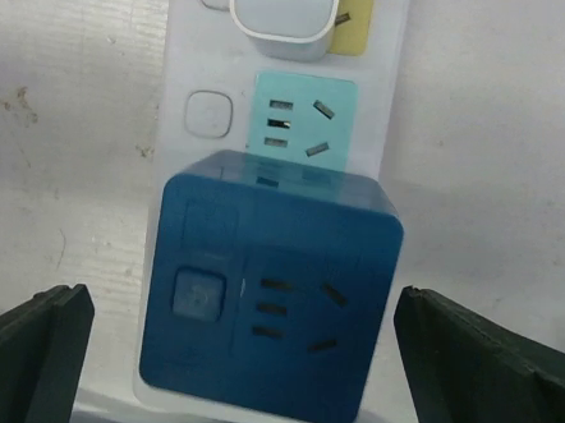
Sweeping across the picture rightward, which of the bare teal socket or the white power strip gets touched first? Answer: the white power strip
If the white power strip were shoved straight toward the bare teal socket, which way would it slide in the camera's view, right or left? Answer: right
